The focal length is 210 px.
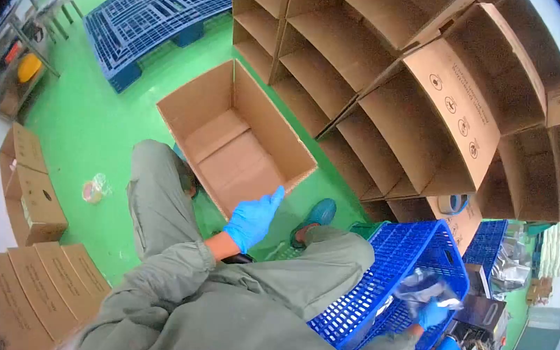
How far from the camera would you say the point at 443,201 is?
1.874ft

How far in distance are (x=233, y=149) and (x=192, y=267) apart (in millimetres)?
496

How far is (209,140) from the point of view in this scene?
0.743 meters

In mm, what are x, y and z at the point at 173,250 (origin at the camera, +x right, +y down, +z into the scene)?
(-195, 134, 338)

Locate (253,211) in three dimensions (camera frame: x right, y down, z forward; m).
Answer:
(-0.054, 0.075, 0.431)

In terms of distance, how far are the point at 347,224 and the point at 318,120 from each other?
20.66 inches

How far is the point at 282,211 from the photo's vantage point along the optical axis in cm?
93.1

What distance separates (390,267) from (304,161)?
1.560ft

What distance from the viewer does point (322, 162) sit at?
1010 millimetres

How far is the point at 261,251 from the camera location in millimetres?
916

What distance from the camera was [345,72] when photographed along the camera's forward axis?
1.894 ft

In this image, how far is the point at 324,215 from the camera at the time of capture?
92.9 centimetres

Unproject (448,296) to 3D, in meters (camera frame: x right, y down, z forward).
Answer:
(0.534, 0.377, 0.433)

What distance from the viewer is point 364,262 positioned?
47.3 cm

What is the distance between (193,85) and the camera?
488 mm

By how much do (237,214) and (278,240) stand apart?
21.67 inches

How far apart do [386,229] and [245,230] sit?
0.602 m

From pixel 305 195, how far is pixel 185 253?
697 mm
